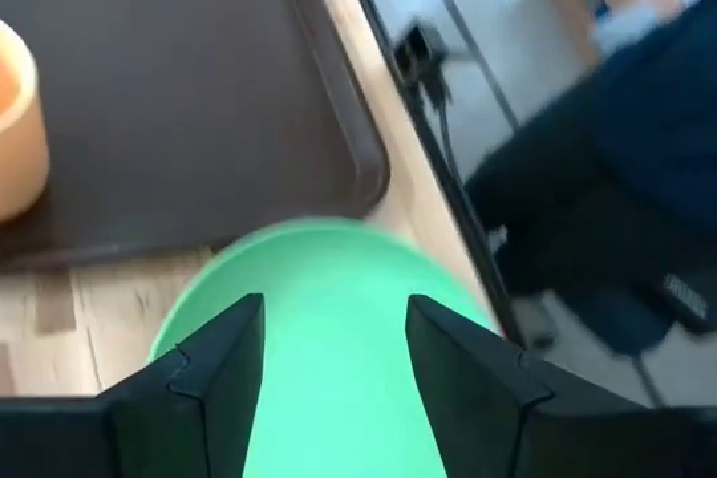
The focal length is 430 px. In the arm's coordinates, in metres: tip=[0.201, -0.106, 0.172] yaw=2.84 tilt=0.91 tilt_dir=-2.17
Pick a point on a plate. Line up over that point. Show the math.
Plate: at (332, 331)
Spot straight below the gripper: (218, 412)
Gap right in the picture ≈ 0.075 m
Gap up in the picture ≈ 0.058 m
Picture right, in the arm's axes = (cos(yaw), sin(yaw)) = (cos(2.84), sin(2.84)) = (-0.955, 0.297)
Picture up, in the arm's axes = (-sin(yaw), cos(yaw)) = (-0.297, -0.955)
Move = gap right · picture right + gap up · picture up = 0.075 · (-0.955, 0.297) + 0.058 · (-0.297, -0.955) = (-0.089, -0.033) m
New position = tip + move = (0.201, -0.106) + (-0.089, -0.033) = (0.112, -0.139) m
Distance to move = √((-0.089)² + (-0.033)²) = 0.095 m
Lined up to begin with (within 0.02 m)? 0.095 ≥ 0.02, so no
